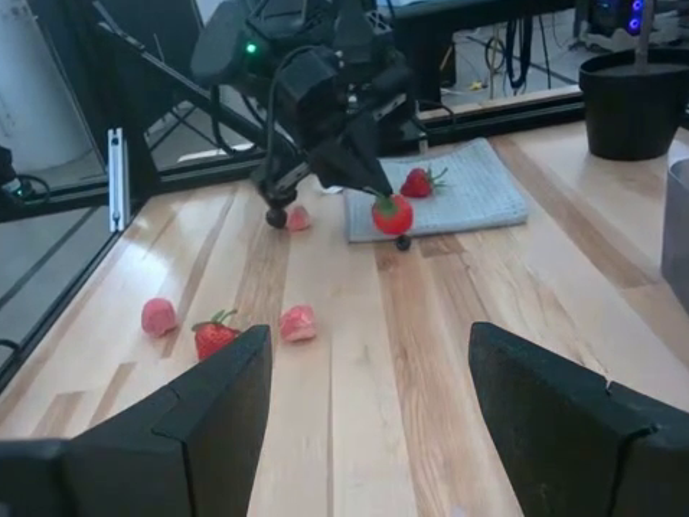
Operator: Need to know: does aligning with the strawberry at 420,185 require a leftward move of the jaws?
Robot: No.
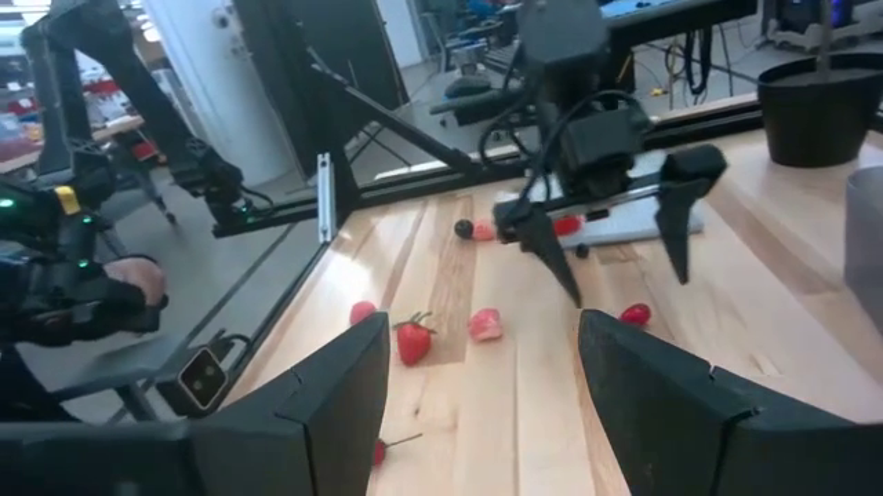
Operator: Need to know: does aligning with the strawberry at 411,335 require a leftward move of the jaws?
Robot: Yes.
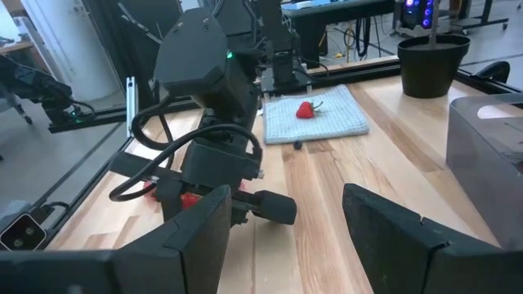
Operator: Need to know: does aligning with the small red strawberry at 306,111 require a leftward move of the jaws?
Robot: No.
